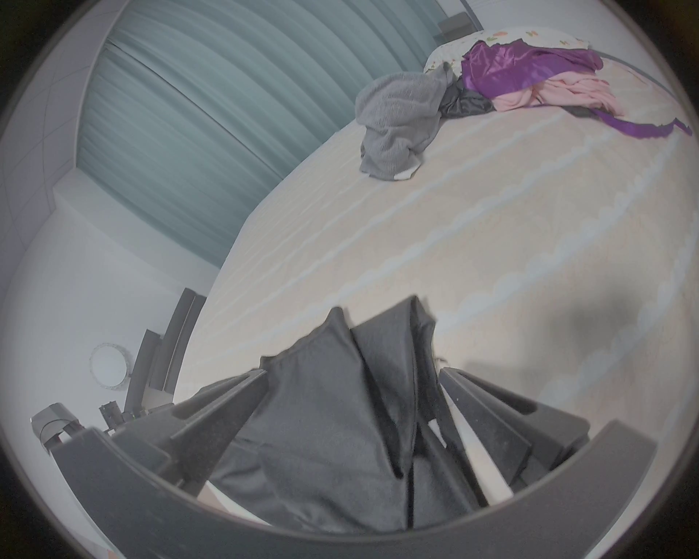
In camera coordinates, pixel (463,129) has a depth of 0.220 m.
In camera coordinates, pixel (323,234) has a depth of 0.316 m.
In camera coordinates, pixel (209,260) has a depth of 2.125 m.
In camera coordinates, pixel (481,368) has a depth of 0.099 m.
